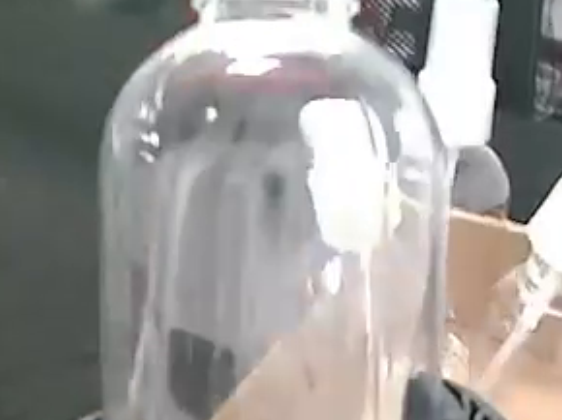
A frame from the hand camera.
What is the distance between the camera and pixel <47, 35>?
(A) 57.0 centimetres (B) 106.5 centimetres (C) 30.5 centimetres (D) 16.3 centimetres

(A)

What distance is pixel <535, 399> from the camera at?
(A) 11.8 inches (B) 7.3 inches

(A)

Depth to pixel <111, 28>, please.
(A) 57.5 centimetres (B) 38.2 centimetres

(A)

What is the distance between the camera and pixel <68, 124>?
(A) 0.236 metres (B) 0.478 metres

(B)

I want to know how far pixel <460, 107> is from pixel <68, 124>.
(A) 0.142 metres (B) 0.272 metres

(B)

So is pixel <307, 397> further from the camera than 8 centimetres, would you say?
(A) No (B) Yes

(B)

